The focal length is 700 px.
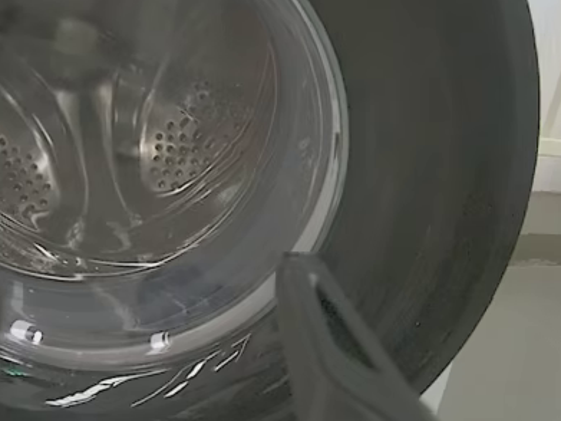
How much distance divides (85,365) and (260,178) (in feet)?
0.595

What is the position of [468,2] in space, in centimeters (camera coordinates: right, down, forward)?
(10.6, -11.9, 41.7)

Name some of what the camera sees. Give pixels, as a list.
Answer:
- steel drum (88, 158)

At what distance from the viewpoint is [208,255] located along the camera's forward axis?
1.644 ft

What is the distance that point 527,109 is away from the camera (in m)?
0.437

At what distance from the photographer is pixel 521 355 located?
4.264 ft

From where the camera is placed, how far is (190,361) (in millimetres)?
494

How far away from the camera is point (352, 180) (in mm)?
482

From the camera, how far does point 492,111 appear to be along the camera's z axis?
0.441 metres

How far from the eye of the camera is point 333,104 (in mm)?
466

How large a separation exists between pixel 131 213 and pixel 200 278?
0.227 feet

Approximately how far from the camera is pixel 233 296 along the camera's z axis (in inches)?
19.78

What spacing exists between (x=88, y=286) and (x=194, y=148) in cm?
12.3

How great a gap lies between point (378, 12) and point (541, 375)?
98.9 cm

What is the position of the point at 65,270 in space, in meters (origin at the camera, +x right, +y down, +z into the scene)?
(-0.149, 0.043, 0.472)
